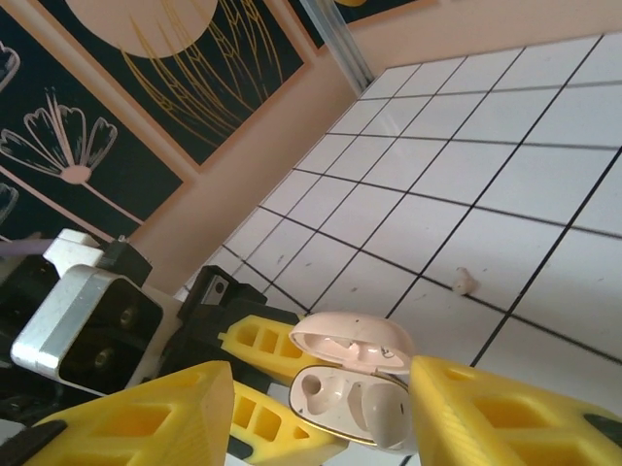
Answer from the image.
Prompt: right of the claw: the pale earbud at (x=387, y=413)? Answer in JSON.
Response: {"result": true}

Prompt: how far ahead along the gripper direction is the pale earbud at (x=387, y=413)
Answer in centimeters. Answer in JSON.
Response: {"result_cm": 2.1}

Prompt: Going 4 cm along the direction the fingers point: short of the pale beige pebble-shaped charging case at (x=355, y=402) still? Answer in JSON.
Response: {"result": false}

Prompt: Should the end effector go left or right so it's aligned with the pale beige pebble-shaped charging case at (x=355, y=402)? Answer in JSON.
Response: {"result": "right"}

